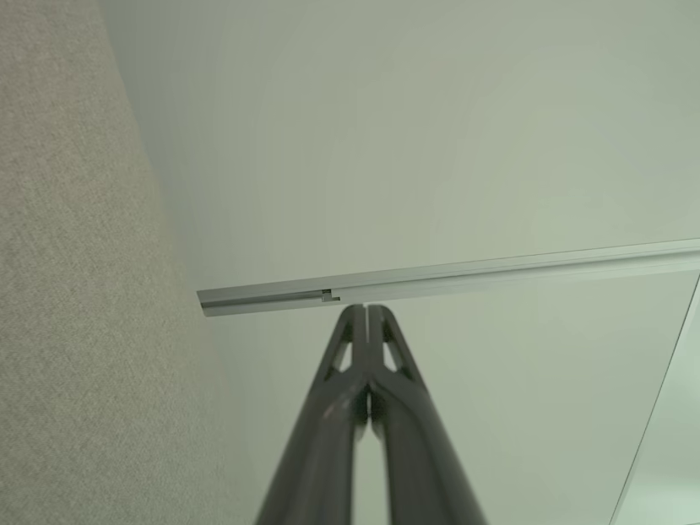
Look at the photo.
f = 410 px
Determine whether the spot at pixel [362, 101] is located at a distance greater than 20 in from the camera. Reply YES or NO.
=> YES.
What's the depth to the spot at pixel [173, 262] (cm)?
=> Roughly 39.0 cm.
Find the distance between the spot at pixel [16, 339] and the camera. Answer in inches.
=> It's 7.6 in away.
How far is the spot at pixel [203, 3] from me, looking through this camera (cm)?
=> Maybe 55.7 cm.
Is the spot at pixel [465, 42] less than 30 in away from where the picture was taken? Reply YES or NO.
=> YES.
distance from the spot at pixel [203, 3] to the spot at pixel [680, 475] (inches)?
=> Around 62.8 in, point to point.
